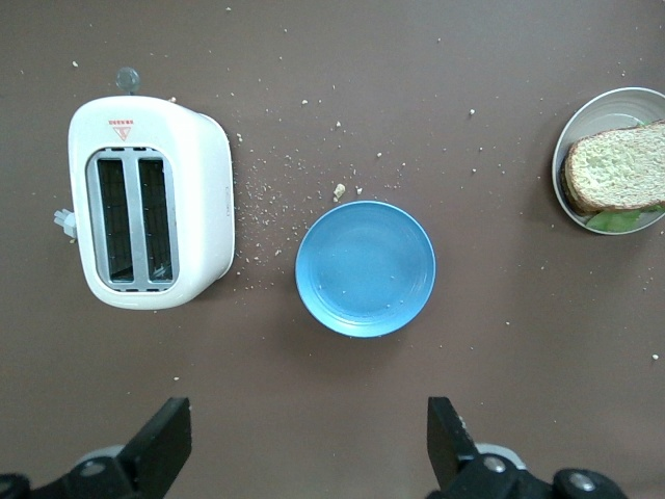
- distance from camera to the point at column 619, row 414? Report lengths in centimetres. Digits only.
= 64.7
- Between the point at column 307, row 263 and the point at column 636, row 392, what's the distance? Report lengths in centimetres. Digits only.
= 56.7
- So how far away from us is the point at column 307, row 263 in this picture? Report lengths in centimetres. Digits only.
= 57.5
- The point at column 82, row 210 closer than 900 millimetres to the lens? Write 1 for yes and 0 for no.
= 1
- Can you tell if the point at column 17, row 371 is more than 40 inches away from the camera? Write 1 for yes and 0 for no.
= 0
